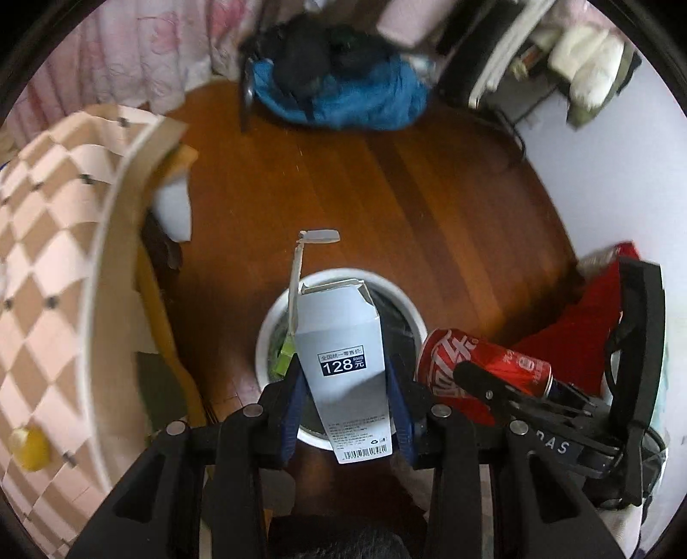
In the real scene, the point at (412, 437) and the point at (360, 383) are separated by 5cm, point to point.
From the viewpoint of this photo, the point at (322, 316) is 11cm away.
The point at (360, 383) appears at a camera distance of 12cm.
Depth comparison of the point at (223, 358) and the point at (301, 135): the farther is the point at (301, 135).
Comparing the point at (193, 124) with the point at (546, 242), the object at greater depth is the point at (546, 242).
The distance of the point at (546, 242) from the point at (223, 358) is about 152cm.
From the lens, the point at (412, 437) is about 7cm away.
